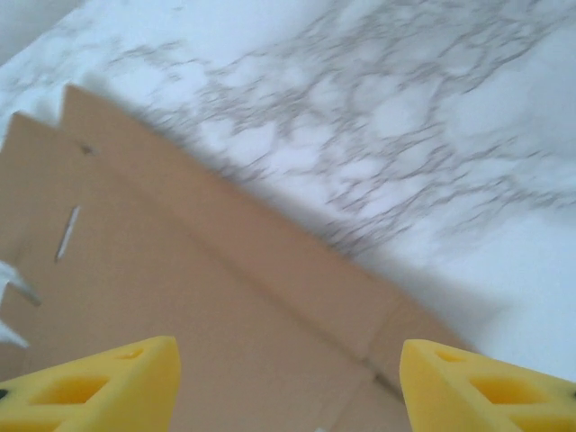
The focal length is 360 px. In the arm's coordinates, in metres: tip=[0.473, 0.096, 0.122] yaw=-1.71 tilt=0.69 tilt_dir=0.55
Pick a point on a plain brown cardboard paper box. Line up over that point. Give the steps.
Plain brown cardboard paper box: at (364, 312)
Where the gripper would land: (386, 301)
Error right in the image: about -0.011 m
Error up in the image: about -0.008 m
Image right, in the arm's axes = (cos(yaw), sin(yaw)) = (cos(-1.71), sin(-1.71)) = (-0.139, -0.990)
Image up, in the arm's axes = (-sin(yaw), cos(yaw)) = (0.990, -0.139)
Move = error right * image right + error up * image up = -0.011 * (-0.139, -0.990) + (-0.008) * (0.990, -0.139) = (-0.006, 0.012) m
Target = tip + move = (0.473, 0.096) + (-0.006, 0.012) = (0.467, 0.108) m
Distance to move = sqrt((-0.006)^2 + 0.012^2) = 0.013 m
Lined up to begin with (within 0.02 m)? 0.013 < 0.02, so yes
